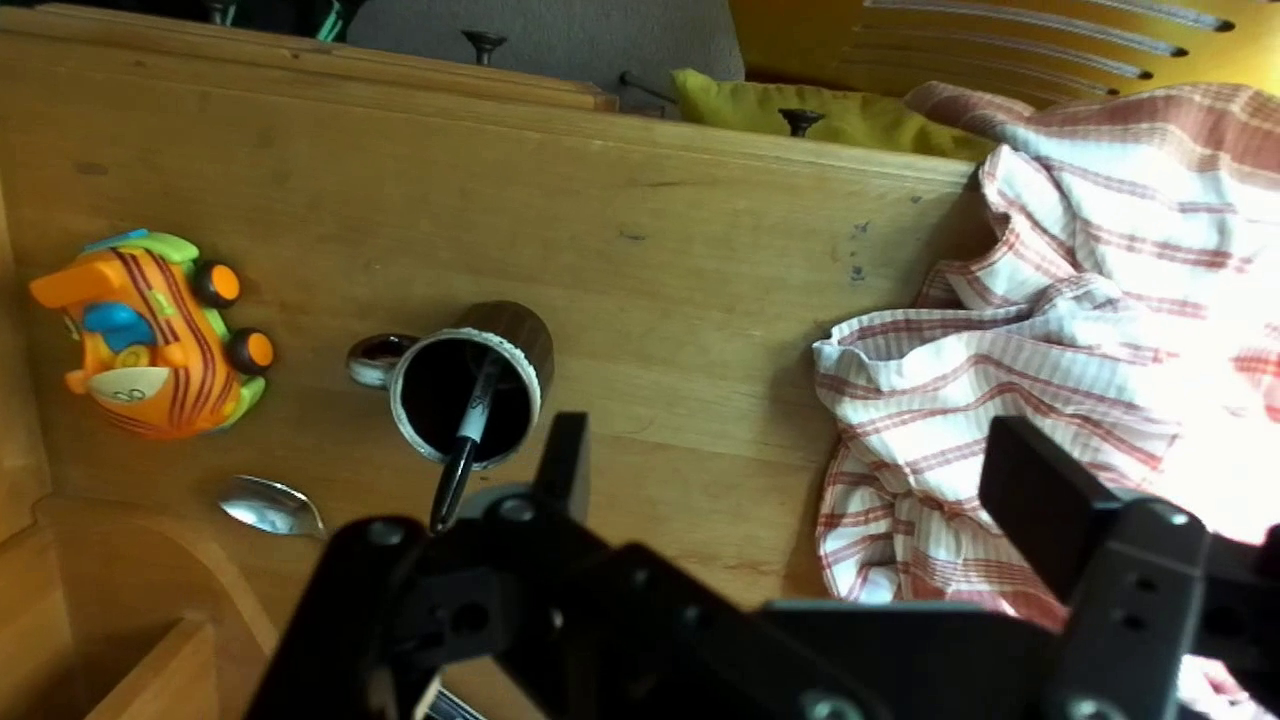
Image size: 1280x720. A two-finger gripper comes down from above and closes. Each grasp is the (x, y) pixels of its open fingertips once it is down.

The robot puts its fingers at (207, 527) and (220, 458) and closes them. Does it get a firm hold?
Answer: No

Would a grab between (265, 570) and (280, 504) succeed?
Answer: No

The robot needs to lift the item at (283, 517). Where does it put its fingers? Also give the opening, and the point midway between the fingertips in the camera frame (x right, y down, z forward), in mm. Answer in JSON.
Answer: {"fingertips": [[268, 546], [281, 448]], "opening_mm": 79, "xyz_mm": [-246, 90, 488]}

